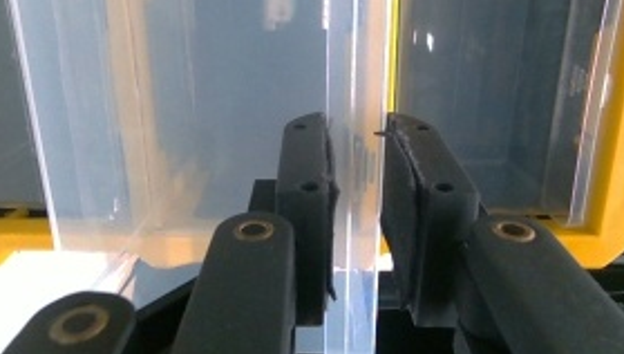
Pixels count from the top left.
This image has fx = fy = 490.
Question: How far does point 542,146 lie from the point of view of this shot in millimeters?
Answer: 199

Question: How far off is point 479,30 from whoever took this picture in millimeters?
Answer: 186

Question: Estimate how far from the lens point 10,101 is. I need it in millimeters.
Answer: 195

